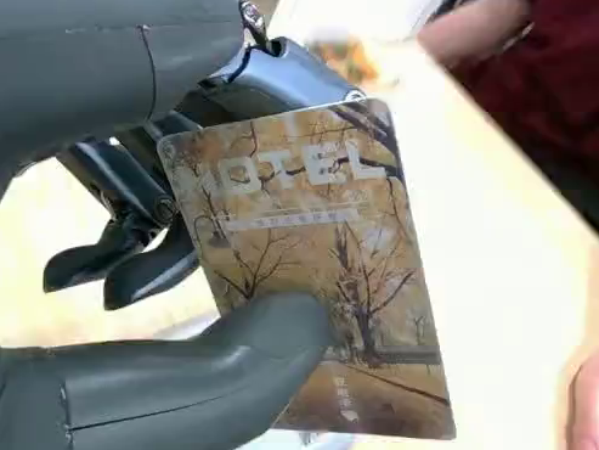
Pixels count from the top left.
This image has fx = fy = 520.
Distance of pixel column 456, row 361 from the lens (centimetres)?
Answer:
Close to 32.7 centimetres.
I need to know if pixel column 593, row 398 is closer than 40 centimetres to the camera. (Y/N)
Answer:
Y
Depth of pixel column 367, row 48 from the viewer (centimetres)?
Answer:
Its depth is about 53.3 centimetres.
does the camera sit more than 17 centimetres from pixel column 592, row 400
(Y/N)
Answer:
Y
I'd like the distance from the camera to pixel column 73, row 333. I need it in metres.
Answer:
Roughly 0.240 metres.
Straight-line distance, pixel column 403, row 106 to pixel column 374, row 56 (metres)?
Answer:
It comes to 0.071 metres.
